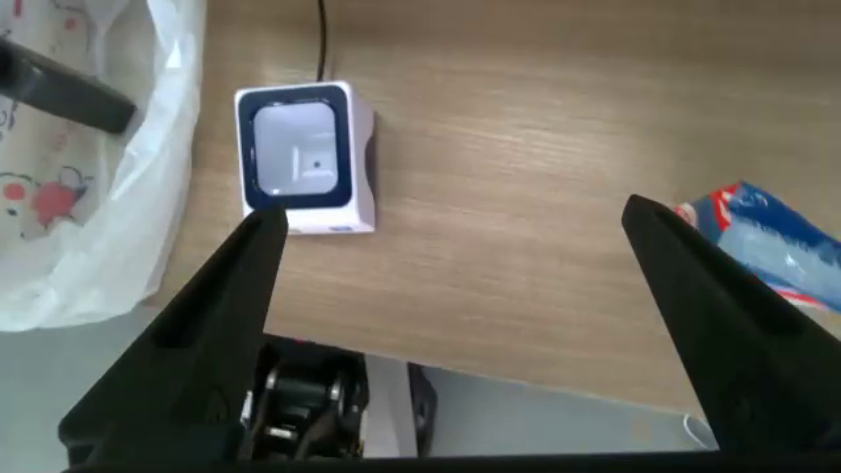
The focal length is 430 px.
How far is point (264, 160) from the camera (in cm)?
30.8
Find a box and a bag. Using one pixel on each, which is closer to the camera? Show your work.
Box: at (305, 124), depth ≈ 30.7 cm
Bag: at (92, 184), depth ≈ 40.3 cm
Comparison: 30.7 < 40.3
Answer: box
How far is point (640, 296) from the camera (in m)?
0.318
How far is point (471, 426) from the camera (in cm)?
110.7
